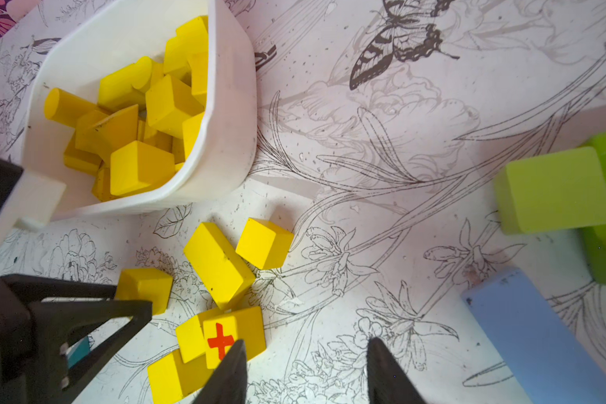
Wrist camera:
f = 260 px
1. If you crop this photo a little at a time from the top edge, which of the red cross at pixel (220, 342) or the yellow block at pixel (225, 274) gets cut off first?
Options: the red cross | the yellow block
the yellow block
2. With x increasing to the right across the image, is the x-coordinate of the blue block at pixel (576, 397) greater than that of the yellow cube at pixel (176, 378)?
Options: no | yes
yes
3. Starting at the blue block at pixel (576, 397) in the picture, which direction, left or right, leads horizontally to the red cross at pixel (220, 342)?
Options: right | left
left
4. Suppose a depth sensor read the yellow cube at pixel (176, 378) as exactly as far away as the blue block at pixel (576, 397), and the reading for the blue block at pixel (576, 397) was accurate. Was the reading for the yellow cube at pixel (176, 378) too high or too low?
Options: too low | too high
too low
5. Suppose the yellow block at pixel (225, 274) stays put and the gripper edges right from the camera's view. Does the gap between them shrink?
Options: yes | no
no
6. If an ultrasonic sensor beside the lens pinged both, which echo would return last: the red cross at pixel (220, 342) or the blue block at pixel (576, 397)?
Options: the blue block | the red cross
the red cross
